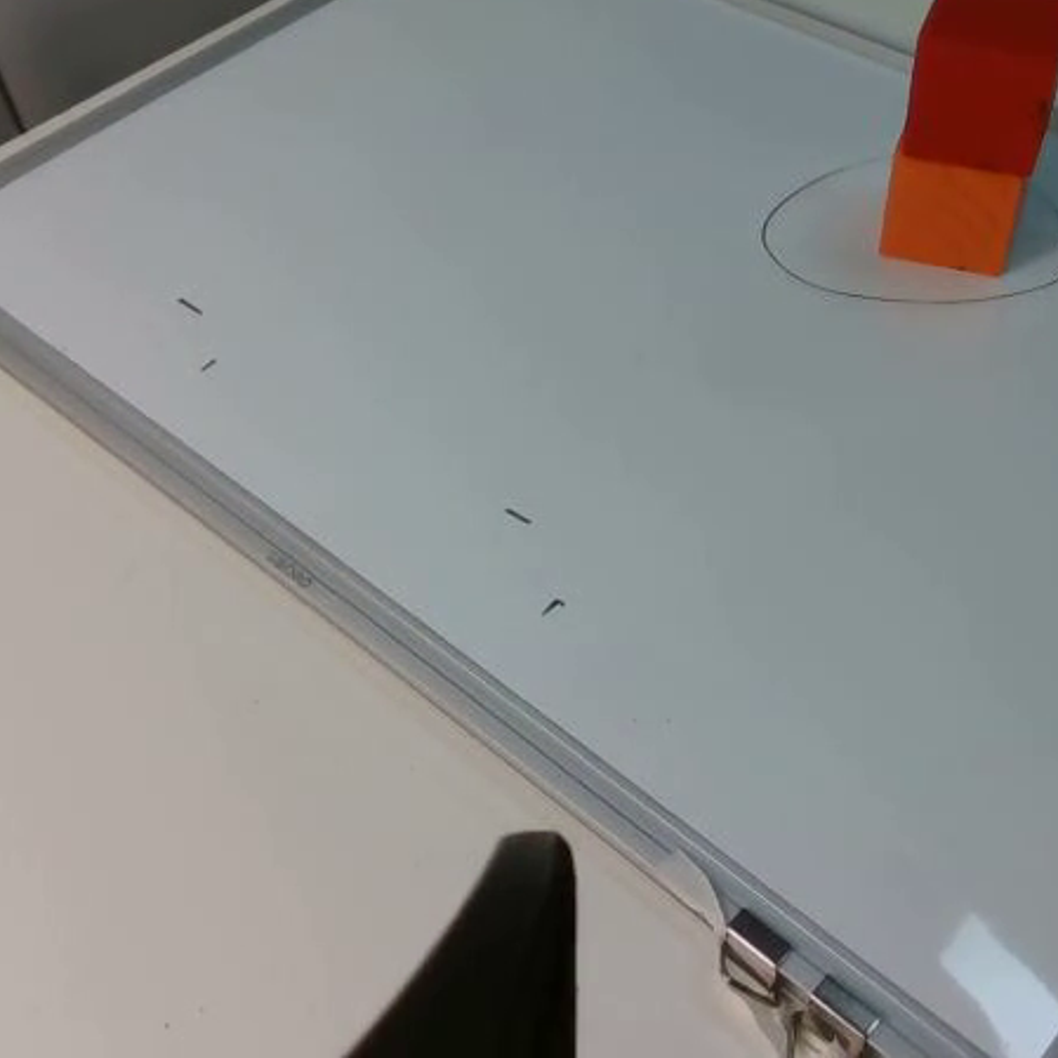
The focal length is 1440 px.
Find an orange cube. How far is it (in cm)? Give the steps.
Pixel: (953, 215)
Edge pixels: (888, 200), (1014, 231)
Span in pixels = sqrt((1014 - 888)^2 + (231 - 200)^2) = 130 px
Real span: about 4.9 cm
Distance = focal length * real span / span in pixels = 1440 * 4.9 / 130 = 54.3 cm
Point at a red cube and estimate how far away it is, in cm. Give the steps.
Pixel: (995, 34)
Edge pixels: (915, 56), (1056, 84)
Span in pixels = sqrt((1056 - 915)^2 + (84 - 56)^2) = 144 px
Real span: about 5.0 cm
Distance = focal length * real span / span in pixels = 1440 * 5.0 / 144 = 50.0 cm
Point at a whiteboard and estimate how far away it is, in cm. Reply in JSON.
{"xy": [962, 623], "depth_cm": 47.0}
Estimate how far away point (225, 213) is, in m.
0.64
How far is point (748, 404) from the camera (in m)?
0.54
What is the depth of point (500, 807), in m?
0.44
